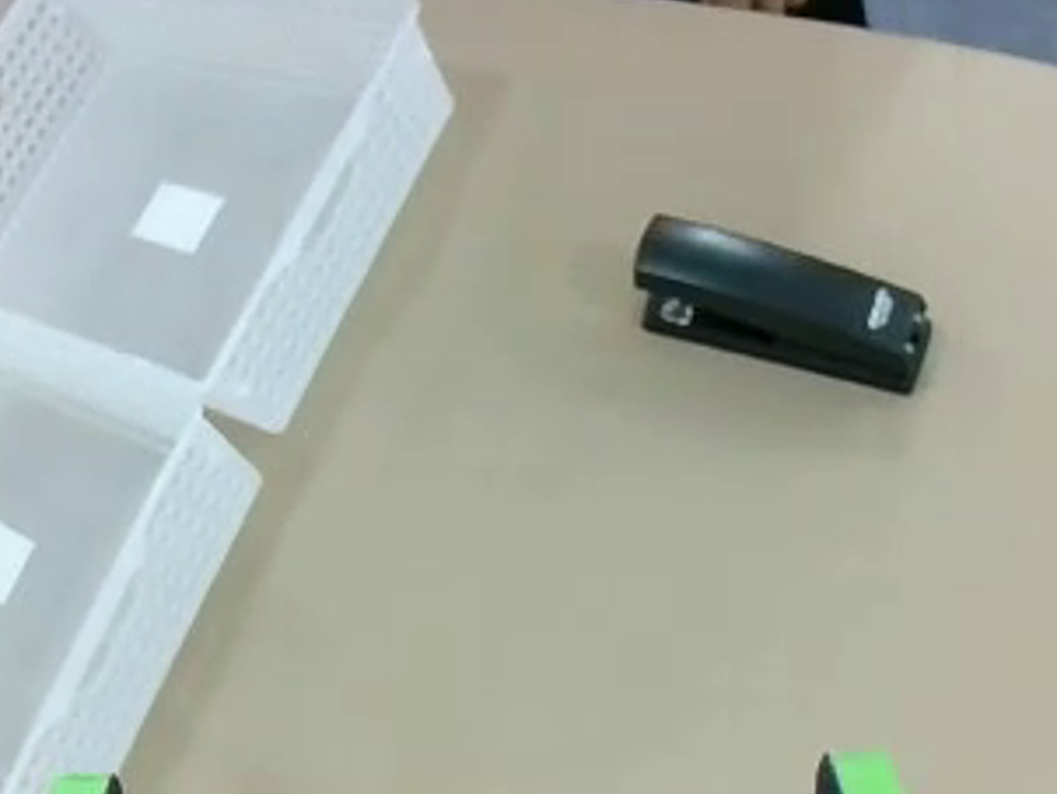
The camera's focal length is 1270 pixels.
Let me know the length of the stapler. Report lengths in meters. Answer: 0.12
At what distance from the camera does the stapler appear (meters)? Answer: 0.47
